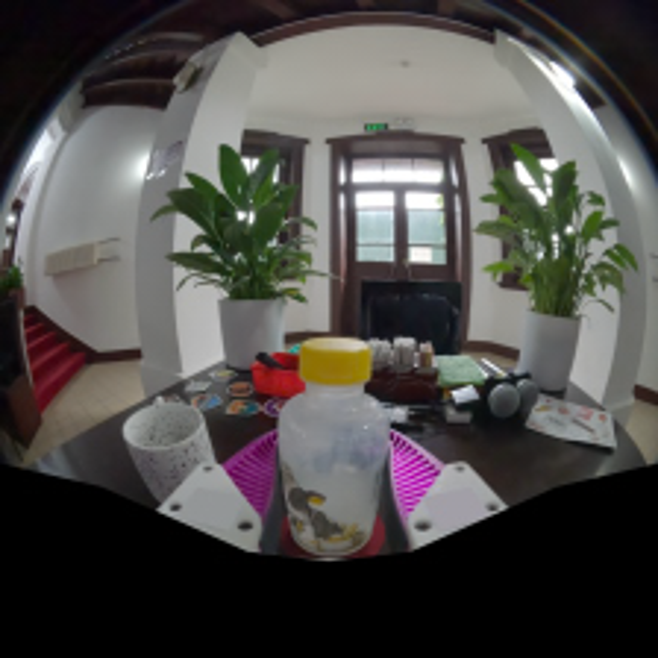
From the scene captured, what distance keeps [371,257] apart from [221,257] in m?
3.31

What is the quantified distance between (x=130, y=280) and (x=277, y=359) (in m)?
3.12

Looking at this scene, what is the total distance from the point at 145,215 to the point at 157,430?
1.39 metres

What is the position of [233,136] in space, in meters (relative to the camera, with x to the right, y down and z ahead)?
(-0.613, -1.219, 1.200)

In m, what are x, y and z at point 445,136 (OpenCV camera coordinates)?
(1.582, -2.627, 2.489)

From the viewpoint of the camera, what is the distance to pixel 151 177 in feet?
3.28

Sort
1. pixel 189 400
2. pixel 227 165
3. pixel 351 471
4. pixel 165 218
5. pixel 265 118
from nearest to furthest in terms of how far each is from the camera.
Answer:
pixel 351 471 → pixel 189 400 → pixel 227 165 → pixel 165 218 → pixel 265 118

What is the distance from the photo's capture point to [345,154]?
3.23 meters

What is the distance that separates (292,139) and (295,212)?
1.20m

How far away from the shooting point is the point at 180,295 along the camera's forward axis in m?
1.09

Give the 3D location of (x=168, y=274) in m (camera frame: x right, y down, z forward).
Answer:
(-0.769, -0.255, 1.036)

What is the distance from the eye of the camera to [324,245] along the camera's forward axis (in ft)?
11.01

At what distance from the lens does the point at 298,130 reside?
2.98 m

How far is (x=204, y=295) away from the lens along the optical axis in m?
1.25

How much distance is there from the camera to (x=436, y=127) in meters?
2.51

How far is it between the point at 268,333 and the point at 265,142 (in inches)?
142.14

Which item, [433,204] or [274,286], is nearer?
[274,286]

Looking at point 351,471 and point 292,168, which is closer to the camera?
point 351,471

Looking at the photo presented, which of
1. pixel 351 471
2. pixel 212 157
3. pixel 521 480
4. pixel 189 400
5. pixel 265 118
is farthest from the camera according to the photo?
pixel 265 118

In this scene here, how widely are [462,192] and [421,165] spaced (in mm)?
808

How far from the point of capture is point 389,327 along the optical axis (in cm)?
92.2

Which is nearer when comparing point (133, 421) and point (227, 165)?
point (133, 421)

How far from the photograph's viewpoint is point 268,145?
10.027 feet
